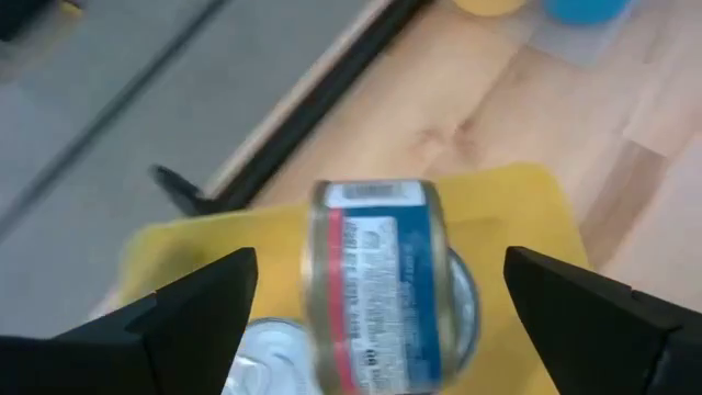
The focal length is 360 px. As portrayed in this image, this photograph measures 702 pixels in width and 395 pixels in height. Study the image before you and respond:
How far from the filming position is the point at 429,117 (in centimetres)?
28.4

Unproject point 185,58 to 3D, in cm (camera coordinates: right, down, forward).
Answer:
(-75.0, -63.5, 157.7)

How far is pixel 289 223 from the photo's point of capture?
0.237 m

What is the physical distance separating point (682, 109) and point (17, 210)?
2088mm

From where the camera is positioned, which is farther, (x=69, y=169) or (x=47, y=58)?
(x=47, y=58)

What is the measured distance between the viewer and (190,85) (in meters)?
1.518

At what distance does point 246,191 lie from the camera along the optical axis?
284mm

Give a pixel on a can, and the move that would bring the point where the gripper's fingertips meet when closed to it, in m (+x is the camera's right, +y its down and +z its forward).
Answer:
[381,296], offset (-0.003, 0.007, -0.014)

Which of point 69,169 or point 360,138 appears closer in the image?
point 360,138

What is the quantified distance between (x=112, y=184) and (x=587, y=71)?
64.81 inches

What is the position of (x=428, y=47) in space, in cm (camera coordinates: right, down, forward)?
(6.5, -13.3, 30.7)

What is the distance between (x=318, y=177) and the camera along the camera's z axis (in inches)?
11.30

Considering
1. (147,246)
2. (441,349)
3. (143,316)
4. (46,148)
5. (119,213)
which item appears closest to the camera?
(143,316)

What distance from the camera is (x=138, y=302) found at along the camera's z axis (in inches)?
2.74

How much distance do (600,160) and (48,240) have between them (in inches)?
72.20

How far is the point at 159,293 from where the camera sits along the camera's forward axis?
0.073 metres

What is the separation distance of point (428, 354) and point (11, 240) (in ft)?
6.500

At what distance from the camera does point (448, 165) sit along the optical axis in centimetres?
26.7
